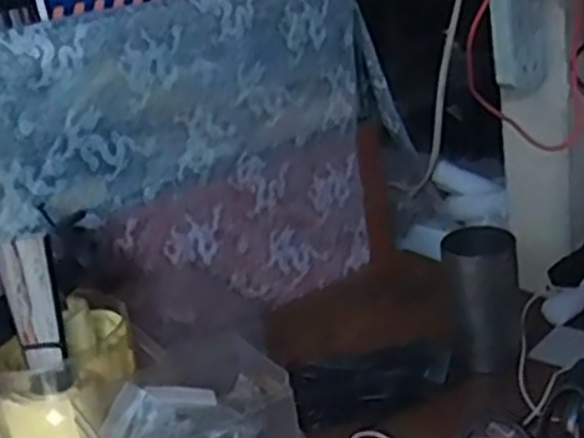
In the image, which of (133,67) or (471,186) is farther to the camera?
(471,186)

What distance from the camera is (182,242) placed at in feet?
2.621

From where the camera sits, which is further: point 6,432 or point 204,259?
point 204,259

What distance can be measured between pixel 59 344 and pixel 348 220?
394 millimetres

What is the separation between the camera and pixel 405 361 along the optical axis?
0.685 metres

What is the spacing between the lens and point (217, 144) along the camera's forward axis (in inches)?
31.70

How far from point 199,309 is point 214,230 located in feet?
0.256

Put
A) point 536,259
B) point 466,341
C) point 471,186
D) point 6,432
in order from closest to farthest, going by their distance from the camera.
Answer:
point 6,432 < point 466,341 < point 536,259 < point 471,186

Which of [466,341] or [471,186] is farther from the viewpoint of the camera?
[471,186]

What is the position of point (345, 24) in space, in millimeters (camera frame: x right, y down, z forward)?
(57, -203, 876)

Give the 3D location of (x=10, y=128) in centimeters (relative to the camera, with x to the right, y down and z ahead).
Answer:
(-22.7, -7.2, 69.0)

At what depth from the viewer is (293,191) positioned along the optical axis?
34.00 inches

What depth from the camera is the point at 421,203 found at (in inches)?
39.35

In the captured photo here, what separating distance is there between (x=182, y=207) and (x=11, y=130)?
171 millimetres

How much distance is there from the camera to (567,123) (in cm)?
74.5

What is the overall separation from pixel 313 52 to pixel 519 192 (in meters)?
0.253

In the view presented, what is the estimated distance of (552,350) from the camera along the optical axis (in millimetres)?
744

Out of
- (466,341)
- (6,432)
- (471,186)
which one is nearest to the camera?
(6,432)

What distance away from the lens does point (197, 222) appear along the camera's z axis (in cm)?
80.4

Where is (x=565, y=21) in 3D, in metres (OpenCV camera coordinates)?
(0.235, -0.169, 0.703)

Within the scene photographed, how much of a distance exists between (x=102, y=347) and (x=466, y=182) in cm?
46.2

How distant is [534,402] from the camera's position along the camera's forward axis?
2.143 ft

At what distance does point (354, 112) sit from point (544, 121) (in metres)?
0.217
